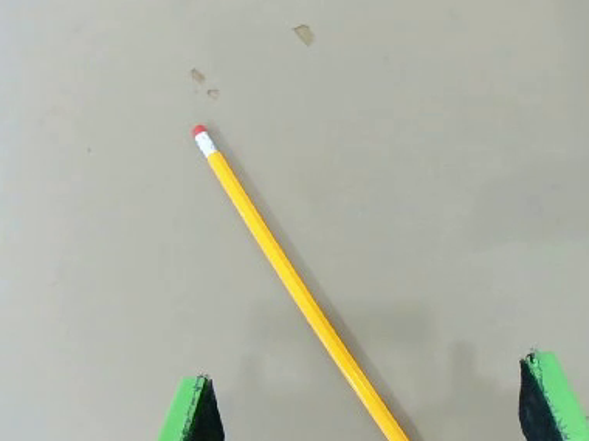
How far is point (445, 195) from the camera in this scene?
24.1 centimetres

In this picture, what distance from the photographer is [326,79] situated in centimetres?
26.0

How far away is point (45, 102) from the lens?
0.984ft

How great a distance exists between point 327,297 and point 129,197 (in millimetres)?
114

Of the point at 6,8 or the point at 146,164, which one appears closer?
the point at 146,164

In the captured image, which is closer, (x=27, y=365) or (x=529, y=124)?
(x=529, y=124)

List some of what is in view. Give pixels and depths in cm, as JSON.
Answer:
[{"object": "pencil", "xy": [303, 294], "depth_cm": 24.6}]

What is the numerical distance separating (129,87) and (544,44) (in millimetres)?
211

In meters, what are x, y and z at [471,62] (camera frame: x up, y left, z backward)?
(0.074, -0.081, -0.244)

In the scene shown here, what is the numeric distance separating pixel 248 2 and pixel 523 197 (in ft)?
0.55

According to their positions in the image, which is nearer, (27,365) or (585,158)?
(585,158)

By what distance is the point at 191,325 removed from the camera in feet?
0.86

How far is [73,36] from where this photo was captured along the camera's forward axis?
0.987ft

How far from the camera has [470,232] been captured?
236mm

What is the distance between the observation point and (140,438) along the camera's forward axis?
26.4cm

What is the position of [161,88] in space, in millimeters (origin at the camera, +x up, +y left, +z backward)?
(68, 69, -281)

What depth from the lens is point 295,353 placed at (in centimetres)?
25.0

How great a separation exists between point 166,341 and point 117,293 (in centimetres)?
3.7
